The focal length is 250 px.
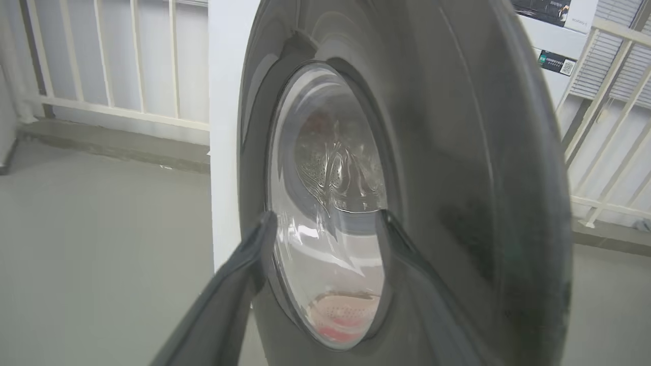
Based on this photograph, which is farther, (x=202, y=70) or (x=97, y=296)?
(x=202, y=70)

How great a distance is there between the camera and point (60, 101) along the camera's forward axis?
1.15m

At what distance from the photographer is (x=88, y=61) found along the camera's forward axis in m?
1.07

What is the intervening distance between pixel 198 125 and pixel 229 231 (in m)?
0.89

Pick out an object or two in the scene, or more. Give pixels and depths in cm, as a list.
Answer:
- similar railing (101, 61): 107.3 cm

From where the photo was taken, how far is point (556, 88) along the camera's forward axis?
395mm

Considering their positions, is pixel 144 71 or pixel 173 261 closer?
pixel 173 261

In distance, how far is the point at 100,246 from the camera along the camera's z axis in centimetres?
74.3

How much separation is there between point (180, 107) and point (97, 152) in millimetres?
526

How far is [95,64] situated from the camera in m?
1.08

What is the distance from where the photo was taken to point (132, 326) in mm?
555

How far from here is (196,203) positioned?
1.03 m

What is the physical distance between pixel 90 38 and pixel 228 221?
120.0 cm

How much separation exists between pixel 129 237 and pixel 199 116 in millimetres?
641

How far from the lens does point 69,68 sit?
1.08m

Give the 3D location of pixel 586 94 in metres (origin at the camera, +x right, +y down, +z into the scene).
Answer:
(1.329, -0.418, 1.192)

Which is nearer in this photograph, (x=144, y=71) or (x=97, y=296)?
(x=97, y=296)

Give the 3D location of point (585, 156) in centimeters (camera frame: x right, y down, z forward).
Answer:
(138.6, -10.6, 125.8)
